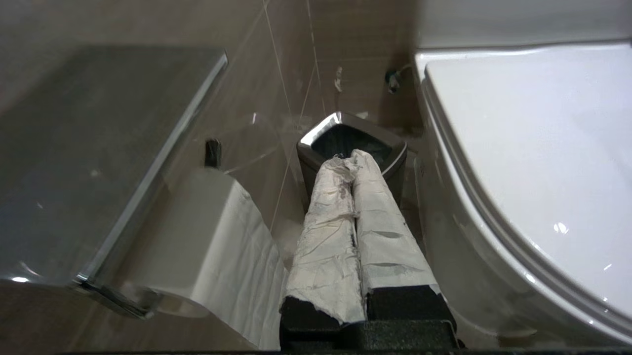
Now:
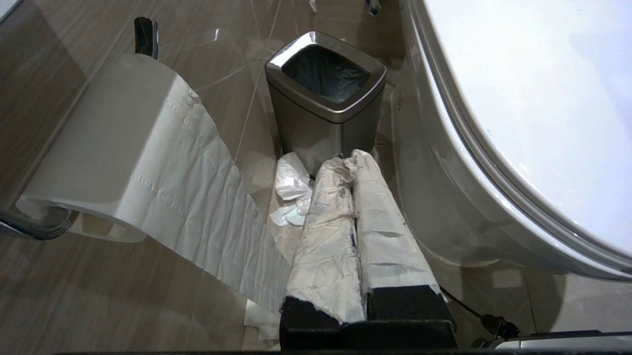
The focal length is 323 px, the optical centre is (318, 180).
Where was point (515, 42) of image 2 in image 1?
[521, 122]
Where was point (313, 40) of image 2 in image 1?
[339, 120]
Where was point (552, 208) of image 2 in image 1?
[571, 281]
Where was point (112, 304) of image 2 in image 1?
out of view
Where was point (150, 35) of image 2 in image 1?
[215, 152]
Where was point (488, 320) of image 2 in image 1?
out of view
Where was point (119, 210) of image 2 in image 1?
[193, 294]
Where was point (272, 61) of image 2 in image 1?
[303, 140]
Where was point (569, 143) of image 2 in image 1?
[581, 216]
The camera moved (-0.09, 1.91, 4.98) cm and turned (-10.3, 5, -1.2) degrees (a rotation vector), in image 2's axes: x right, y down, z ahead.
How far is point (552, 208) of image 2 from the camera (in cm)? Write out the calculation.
Same point in image 1: (571, 281)
Lens distortion: small
With the camera's turn undone = (571, 281) rotated by (10.3, -5, 1.2) degrees = (519, 220)
Shift in x = 519 - 552 = -33 px
Pixels from centre = 519 - 318 = 201 px
Depth = (focal length × move right - pixels from centre × move ahead) / shift = (323 × (-0.09) - 201 × 4.98) / (-33) = (-29.07 - 1000.98) / (-33) = -1030.05 / (-33) = 31.2 cm
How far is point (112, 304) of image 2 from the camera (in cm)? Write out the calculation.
Same point in image 1: out of view, so can't triangulate
Depth ≈ 28.0 cm
